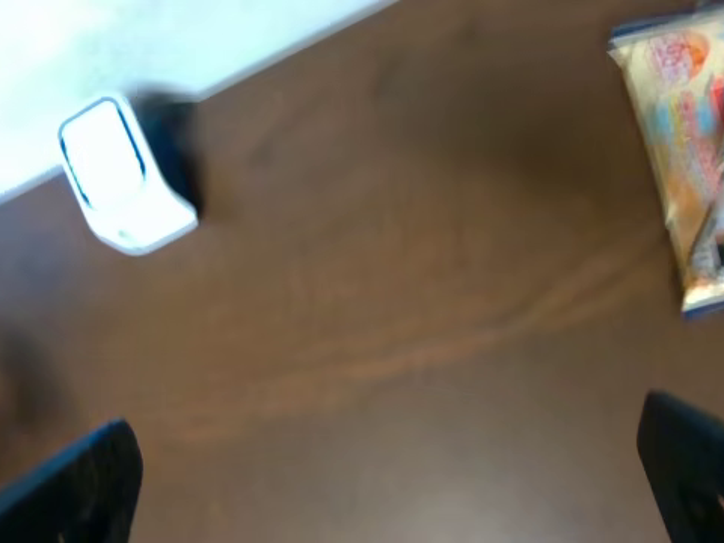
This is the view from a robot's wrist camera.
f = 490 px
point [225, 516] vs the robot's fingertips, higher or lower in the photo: lower
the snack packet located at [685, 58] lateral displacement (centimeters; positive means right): 21.5
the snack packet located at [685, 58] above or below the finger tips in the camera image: above
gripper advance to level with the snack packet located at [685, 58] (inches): 11.7
